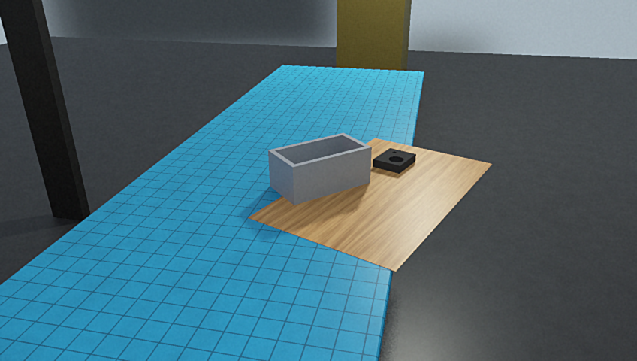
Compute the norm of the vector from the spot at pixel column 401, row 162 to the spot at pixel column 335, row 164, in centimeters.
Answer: 16.8 cm.
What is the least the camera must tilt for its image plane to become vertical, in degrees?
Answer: 26 deg.
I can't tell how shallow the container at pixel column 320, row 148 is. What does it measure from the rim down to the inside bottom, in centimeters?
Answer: 6.2 cm.
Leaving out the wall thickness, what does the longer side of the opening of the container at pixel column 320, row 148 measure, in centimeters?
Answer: 14.5 cm.
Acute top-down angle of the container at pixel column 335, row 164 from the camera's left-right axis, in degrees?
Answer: 32 deg.
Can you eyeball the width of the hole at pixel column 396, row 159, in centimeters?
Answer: 3.0 cm.
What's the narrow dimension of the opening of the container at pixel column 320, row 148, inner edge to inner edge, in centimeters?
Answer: 7.1 cm.
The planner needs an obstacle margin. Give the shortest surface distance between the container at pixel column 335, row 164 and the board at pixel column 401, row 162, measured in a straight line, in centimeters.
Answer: 4.7 cm.
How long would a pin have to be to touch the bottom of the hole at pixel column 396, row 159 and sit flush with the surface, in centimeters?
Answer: 1.0 cm.
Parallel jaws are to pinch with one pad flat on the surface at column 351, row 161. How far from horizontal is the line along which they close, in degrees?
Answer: 0 deg.
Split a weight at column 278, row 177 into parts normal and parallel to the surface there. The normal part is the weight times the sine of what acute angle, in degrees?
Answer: 0 deg.
